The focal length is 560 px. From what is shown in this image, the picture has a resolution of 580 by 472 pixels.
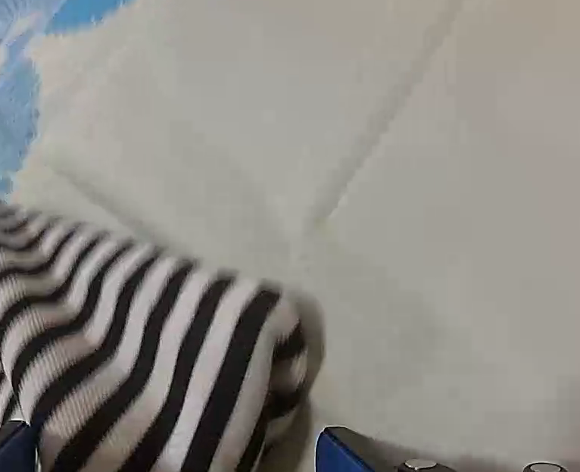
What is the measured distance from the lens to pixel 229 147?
0.772 feet

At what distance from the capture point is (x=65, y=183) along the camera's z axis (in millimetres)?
292

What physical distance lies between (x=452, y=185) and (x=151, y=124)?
156 millimetres

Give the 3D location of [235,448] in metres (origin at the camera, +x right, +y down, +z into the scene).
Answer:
(-0.013, 0.055, 0.139)

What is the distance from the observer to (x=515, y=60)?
7.26 inches

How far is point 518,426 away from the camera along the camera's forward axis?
0.450 ft

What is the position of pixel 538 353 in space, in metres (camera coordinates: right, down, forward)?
(0.070, 0.030, 0.143)

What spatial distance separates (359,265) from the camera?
7.18 inches

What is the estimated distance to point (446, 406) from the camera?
149mm

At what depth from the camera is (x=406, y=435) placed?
5.96 inches

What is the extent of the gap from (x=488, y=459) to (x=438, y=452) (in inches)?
0.58

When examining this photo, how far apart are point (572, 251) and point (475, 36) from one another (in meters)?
0.090

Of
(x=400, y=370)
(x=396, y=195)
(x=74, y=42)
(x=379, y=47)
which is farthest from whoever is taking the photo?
(x=74, y=42)

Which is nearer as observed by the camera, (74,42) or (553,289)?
(553,289)

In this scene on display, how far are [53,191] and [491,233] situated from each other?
9.15 inches

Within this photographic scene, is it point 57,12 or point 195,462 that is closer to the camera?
point 195,462

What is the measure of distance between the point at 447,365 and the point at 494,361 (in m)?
0.014

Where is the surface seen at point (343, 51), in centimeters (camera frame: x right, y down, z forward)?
(2.4, -7.6, 22.7)

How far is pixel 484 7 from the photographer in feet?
0.656

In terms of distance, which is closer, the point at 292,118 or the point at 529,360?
the point at 529,360

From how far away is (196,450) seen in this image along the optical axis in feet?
0.450

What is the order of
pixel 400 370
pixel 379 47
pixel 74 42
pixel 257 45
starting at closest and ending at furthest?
pixel 400 370, pixel 379 47, pixel 257 45, pixel 74 42
